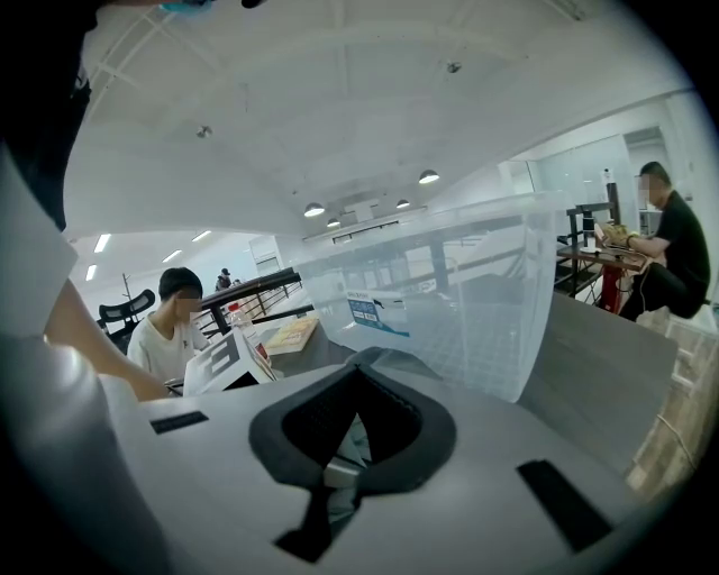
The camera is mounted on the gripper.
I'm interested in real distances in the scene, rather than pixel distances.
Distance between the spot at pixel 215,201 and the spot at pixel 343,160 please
10.4 ft
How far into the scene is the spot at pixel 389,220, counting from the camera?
25.5 ft
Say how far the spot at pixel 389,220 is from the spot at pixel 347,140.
16.0 ft
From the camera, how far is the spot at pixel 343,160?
12.5 ft
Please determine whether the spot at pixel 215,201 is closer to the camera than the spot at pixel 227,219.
yes
